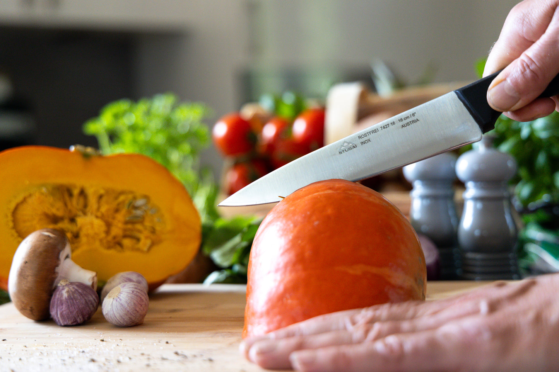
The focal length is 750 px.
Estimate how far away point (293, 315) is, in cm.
41.1
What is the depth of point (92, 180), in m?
0.545
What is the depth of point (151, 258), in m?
0.547
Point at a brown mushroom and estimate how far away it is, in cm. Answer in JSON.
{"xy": [42, 272], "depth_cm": 47.7}
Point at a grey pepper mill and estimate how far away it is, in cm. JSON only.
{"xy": [487, 214], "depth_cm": 56.4}
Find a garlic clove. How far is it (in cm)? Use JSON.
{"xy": [73, 303], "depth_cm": 48.0}
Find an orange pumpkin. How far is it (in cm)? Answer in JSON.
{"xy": [330, 257], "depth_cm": 41.2}
